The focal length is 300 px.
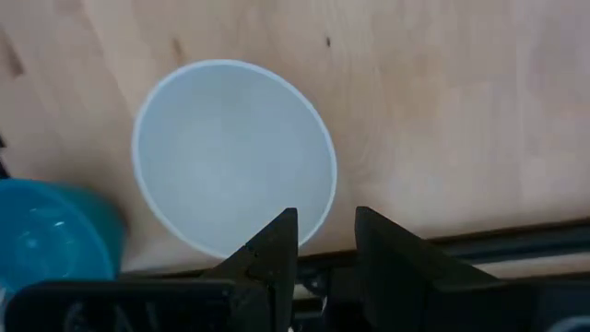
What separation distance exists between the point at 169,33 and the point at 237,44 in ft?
0.20

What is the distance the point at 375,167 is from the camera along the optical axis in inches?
10.21

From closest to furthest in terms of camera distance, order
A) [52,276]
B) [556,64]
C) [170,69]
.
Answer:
[556,64]
[170,69]
[52,276]

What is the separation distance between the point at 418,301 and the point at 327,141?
0.435 ft

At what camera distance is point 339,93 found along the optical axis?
0.24 m

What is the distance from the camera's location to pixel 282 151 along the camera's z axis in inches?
10.60

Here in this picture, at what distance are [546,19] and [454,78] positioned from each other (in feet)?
0.22

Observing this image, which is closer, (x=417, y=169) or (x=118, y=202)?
(x=417, y=169)

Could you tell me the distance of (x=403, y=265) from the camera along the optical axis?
6.7 cm

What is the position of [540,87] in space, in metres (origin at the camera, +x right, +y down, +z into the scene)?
(0.180, -0.059, 0.217)

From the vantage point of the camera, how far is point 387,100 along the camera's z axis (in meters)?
0.24

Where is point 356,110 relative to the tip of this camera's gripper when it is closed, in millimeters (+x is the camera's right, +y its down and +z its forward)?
(39, -66, 137)

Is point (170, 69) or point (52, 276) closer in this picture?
point (170, 69)

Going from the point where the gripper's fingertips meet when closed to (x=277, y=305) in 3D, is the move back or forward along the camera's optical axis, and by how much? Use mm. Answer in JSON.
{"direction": "back", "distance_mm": 47}

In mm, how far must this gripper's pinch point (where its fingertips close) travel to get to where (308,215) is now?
122

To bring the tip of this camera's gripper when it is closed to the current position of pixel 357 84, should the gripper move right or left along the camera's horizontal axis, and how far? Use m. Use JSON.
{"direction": "right", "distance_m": 0.039}

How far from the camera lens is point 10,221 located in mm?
304

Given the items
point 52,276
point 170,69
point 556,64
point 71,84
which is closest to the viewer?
point 556,64

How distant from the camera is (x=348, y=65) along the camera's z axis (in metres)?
0.24

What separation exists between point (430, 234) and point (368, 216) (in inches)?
8.15

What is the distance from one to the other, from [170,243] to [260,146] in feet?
0.54

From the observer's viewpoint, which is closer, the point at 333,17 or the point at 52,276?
the point at 333,17

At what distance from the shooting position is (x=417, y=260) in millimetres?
65

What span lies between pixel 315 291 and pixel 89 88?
0.30 metres

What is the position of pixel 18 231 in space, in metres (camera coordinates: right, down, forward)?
(-0.295, 0.068, 0.313)

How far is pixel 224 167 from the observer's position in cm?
28.7

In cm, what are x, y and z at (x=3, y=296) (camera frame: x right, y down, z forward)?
(-31.6, 13.9, 31.9)
